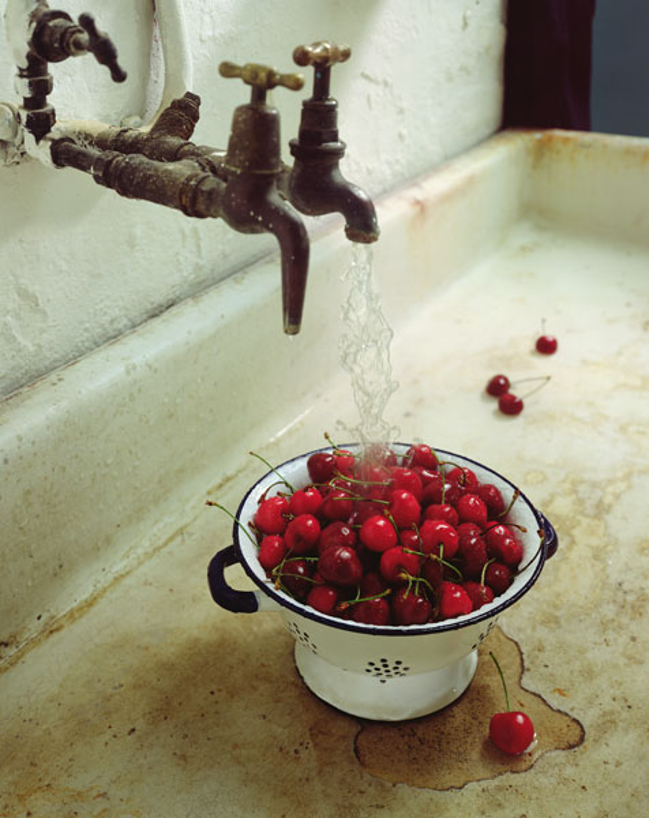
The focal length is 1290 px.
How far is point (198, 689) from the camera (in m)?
0.86
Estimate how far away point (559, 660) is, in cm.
87.5
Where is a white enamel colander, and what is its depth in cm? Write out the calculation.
Location: (371, 648)
Edge pixels: (216, 601), (516, 601)
Size in the image = 516 - 216 = 300 px
Physical size ≈ 18.8 cm
Depth = focal length · physical size / size in the image = 1290 · 18.8 / 300 = 80.8 cm
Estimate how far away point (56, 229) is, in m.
0.89
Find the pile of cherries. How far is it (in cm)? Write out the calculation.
Location: (387, 537)
Edge pixels: (246, 529), (521, 546)
Size in the image = √((521 - 246)² + (546 - 529)²) = 276 px
Physical size ≈ 17.6 cm
Depth = focal length · physical size / size in the image = 1290 · 17.6 / 276 = 82.3 cm
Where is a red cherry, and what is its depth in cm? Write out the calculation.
Location: (510, 725)
Edge pixels: (492, 653), (517, 754)
Size in the image = √((517 - 492)² + (754 - 653)²) = 104 px
Physical size ≈ 6.5 cm
Depth = focal length · physical size / size in the image = 1290 · 6.5 / 104 = 80.6 cm
